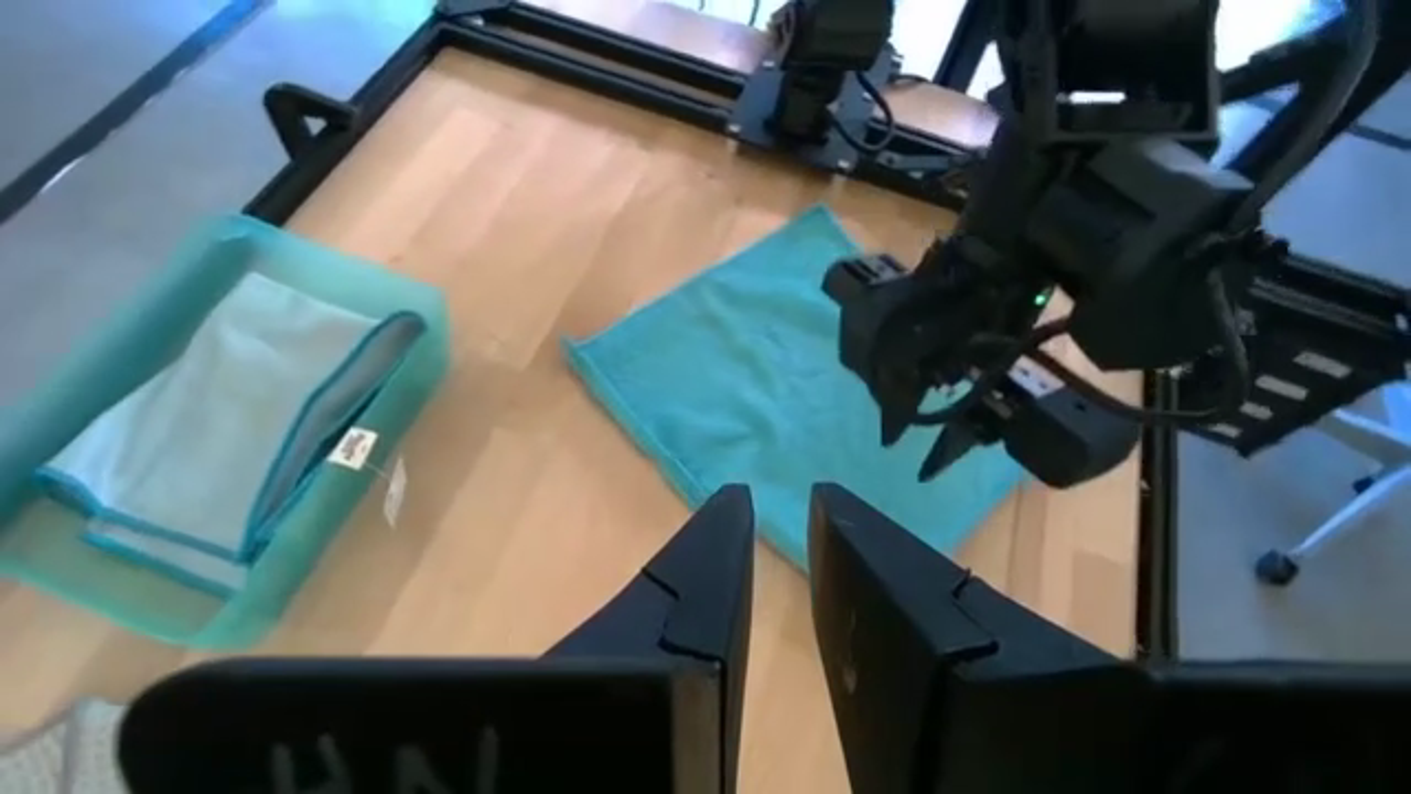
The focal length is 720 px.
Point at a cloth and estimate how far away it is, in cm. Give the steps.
Pixel: (184, 470)
Opposite edges: (124, 551), (305, 294)
Size in pixels = √((305 − 124)² + (551 − 294)²) = 314 px
True size ≈ 20.1 cm
Distance from the camera = focal length × true size ÷ size in pixels = 720 × 20.1 ÷ 314 = 46.1 cm
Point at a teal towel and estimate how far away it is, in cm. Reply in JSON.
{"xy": [713, 373], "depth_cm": 55.2}
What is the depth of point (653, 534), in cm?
48.6
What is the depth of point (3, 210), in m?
1.536
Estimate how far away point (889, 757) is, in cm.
7.2
